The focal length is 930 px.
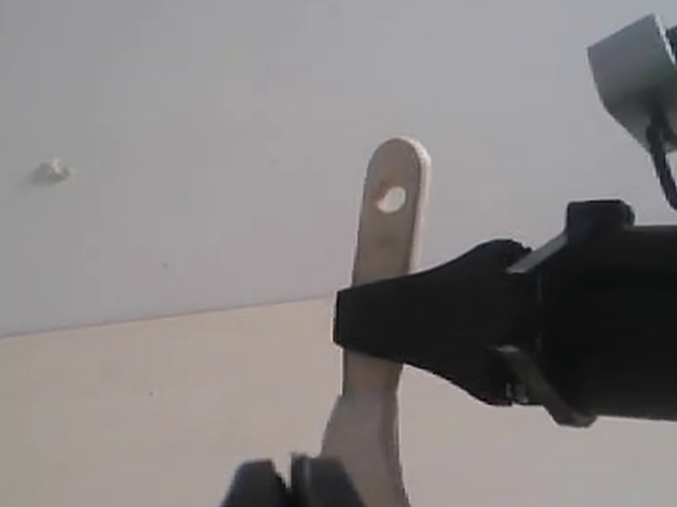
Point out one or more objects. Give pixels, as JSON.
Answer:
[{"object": "brush handle", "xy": [394, 229]}]

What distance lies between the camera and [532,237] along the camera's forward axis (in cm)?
87.6

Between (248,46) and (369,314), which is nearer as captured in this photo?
(369,314)

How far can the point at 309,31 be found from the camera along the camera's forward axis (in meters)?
0.702

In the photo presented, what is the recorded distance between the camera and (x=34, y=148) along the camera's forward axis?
25.45 inches

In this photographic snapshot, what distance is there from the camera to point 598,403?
259mm

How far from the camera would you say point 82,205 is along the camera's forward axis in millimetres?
677

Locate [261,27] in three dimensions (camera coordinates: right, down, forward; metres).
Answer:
(-0.056, -0.165, 0.685)

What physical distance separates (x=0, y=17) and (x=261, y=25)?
7.22 inches

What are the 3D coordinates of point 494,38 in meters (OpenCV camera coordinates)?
(0.126, -0.174, 0.773)

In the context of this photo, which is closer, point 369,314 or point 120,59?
point 369,314

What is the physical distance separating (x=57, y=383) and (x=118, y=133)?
184mm

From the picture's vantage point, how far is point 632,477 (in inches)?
22.36

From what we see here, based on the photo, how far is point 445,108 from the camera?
0.779 metres

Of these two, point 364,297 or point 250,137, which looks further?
point 250,137

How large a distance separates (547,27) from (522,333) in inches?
22.97

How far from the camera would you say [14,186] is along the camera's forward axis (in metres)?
0.650

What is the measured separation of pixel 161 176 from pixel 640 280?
498 millimetres
